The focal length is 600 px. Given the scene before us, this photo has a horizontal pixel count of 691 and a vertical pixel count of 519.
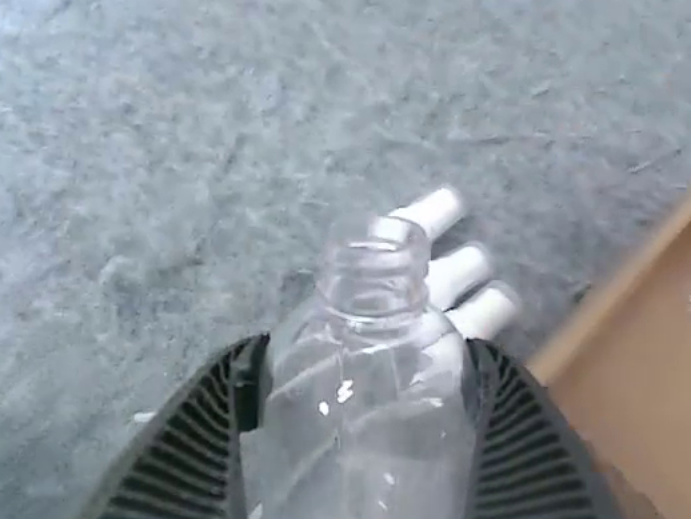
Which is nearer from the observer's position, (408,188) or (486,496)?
(486,496)

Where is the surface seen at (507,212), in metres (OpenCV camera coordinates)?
(0.073, -0.021, 0.266)

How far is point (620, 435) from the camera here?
0.779ft

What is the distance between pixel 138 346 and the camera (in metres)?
0.23

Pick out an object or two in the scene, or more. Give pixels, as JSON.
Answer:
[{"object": "clear open bottle", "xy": [358, 399]}]

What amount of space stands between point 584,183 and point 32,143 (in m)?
0.24

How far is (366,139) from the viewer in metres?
0.28

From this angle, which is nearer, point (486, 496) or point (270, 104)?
point (486, 496)

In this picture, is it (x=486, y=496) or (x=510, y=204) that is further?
(x=510, y=204)

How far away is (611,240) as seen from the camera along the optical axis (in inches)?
10.35

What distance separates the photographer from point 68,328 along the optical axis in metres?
0.24

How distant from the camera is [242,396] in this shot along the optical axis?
114 mm

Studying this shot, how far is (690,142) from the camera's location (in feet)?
0.95

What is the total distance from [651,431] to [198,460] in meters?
0.21

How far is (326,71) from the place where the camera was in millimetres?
290

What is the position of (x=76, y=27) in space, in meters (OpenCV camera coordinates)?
(-0.125, -0.108, 0.292)

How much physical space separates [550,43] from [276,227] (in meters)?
0.17

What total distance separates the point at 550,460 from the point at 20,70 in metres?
0.28
